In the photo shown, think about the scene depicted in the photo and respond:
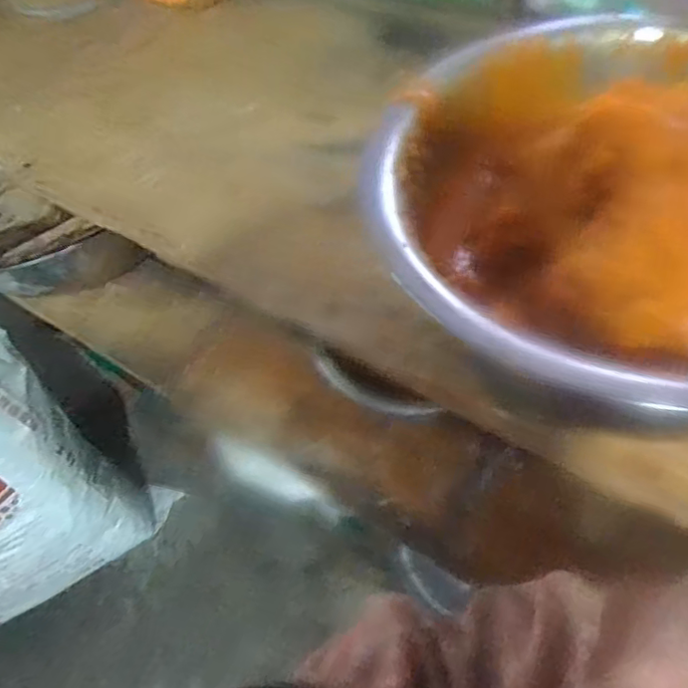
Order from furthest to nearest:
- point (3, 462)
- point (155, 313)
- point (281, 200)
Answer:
point (3, 462) → point (155, 313) → point (281, 200)

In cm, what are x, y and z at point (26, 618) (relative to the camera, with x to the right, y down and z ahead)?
(-64.9, 57.4, 145.4)

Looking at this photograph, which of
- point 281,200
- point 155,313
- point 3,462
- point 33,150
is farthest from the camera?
point 3,462

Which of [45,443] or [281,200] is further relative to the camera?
[45,443]

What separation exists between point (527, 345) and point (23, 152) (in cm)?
53.9

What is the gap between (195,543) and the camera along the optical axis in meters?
1.49

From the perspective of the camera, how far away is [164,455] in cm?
168.9

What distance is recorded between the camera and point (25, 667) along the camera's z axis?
148.3 cm

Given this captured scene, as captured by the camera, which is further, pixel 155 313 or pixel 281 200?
pixel 155 313

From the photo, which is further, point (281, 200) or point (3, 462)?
point (3, 462)

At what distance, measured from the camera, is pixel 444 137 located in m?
0.32

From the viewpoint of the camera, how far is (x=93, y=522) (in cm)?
139.3

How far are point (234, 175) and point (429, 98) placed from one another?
0.786 feet

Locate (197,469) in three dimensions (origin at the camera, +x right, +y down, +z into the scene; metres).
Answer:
(-0.362, 0.321, 1.698)

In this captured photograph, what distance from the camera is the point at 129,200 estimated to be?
1.624 feet

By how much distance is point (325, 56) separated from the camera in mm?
643

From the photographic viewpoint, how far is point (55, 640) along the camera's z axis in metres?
1.49

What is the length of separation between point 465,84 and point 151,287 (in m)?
0.80

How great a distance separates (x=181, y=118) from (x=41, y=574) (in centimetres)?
114.2

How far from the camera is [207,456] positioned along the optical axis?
166.1cm

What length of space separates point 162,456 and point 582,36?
155.3cm

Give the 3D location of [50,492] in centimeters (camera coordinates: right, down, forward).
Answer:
(-55.3, 28.2, 131.5)

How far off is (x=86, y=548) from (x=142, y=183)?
1.13m
